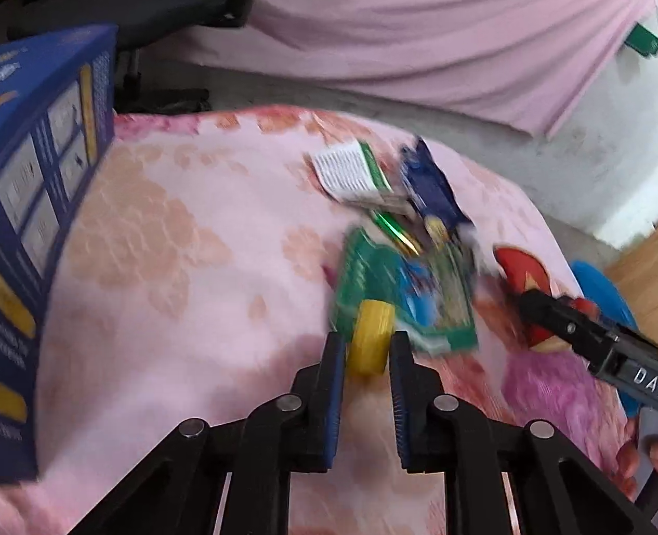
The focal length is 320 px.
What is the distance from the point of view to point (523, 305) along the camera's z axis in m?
0.148

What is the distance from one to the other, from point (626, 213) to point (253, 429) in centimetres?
267.7

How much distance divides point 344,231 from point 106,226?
126 millimetres

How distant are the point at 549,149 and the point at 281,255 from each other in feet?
5.107

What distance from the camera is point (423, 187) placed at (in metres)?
0.209

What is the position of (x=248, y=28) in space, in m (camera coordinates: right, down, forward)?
(-0.249, -0.671, 0.700)

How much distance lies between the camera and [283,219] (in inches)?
6.38

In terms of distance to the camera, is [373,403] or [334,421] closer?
[334,421]

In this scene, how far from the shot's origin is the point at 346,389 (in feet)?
0.384

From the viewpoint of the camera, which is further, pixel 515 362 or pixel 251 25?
pixel 251 25

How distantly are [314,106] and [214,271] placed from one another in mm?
1057

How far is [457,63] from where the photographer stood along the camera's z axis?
81.0cm

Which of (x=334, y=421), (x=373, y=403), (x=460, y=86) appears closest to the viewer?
(x=334, y=421)

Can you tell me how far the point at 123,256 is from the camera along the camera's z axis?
11.7 cm

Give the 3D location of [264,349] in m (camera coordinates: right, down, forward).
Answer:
(-0.025, 0.030, 0.116)

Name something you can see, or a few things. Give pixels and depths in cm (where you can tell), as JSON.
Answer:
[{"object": "green wrapper", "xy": [404, 295], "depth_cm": 15.6}, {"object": "yellow cap", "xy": [371, 343], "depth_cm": 11.3}, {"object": "floral worktop", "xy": [180, 274], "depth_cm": 12.2}, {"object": "blue box", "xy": [14, 222]}]

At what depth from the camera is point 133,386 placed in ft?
0.297

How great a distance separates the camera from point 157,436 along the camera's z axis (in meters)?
0.084
